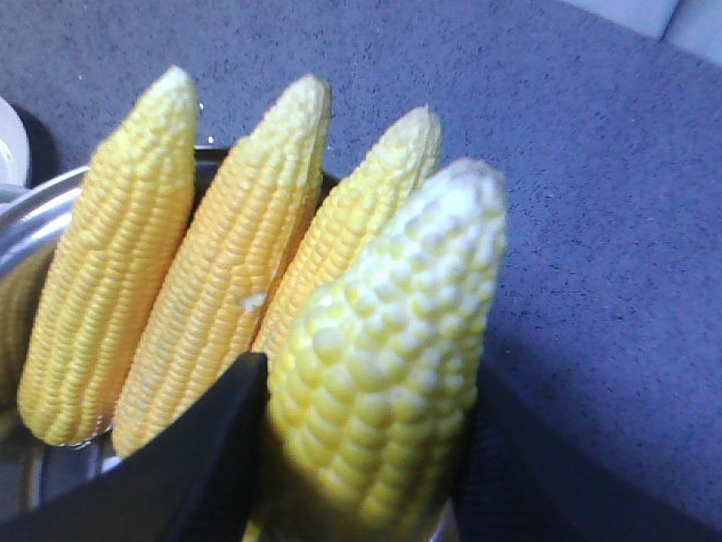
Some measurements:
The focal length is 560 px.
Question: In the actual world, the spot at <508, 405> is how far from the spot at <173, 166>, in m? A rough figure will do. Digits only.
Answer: 0.17

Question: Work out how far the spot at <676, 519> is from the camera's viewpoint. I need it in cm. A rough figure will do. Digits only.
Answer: 7

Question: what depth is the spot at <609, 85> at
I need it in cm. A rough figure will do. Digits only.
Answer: 42

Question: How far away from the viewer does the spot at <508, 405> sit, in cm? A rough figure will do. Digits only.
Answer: 10

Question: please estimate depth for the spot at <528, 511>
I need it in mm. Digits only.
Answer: 67

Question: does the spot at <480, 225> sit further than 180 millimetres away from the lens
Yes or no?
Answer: No

